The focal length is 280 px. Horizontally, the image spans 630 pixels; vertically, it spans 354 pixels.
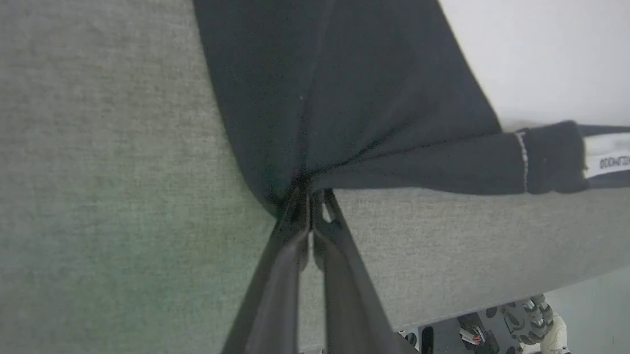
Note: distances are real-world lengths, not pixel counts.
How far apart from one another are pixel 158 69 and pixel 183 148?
26mm

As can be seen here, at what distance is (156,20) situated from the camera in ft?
0.26

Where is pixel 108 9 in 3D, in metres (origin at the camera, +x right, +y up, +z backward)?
(-0.060, 0.049, -0.075)

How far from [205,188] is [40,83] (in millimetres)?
57

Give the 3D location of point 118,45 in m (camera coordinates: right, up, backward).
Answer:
(-0.059, 0.040, -0.078)

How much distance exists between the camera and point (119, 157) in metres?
0.09

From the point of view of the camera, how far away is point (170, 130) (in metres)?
0.09

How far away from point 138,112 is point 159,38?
0.078ft

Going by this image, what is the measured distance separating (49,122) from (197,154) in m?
0.04

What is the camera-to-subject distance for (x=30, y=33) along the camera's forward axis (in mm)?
68

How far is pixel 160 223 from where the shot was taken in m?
0.10

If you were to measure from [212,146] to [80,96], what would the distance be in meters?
0.04

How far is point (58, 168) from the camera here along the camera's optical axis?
79 mm

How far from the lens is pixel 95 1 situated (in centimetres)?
7.3

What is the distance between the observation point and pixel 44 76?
0.237 feet

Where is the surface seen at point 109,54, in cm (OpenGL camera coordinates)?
(-6.1, 3.7, -7.8)

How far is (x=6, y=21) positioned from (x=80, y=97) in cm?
2.6

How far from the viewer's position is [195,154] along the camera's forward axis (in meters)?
0.10
